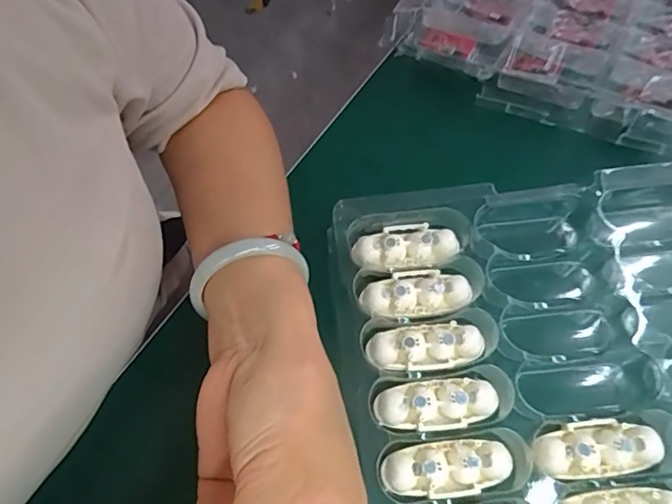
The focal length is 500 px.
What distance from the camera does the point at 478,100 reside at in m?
0.36

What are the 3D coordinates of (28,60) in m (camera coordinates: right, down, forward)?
(-0.111, -0.069, 0.178)

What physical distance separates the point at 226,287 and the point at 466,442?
0.472 feet

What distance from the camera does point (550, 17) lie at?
0.35 metres

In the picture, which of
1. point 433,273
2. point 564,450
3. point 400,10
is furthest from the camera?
point 400,10

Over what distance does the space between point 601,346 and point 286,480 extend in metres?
0.22

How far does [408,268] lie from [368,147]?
0.24m

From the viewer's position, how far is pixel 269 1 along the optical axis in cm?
165.5

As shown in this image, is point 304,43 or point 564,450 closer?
point 564,450

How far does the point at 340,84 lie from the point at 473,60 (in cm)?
120.3

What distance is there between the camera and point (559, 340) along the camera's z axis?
0.31m

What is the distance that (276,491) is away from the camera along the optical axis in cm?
16.8

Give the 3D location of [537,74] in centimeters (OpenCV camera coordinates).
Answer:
(14.1, -12.4, 34.6)

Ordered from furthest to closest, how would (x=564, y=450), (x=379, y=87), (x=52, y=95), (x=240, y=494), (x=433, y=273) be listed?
(x=379, y=87), (x=433, y=273), (x=564, y=450), (x=52, y=95), (x=240, y=494)

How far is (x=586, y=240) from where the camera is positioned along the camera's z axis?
1.011 feet

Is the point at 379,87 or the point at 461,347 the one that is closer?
the point at 461,347

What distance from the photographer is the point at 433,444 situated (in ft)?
0.83

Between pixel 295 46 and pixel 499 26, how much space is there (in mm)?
1345

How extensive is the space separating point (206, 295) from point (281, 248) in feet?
0.14

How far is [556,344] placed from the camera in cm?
31.5

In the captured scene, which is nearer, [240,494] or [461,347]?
[240,494]

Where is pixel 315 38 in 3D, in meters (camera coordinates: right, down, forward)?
(-0.065, -0.662, 1.535)

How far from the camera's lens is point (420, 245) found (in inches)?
11.68
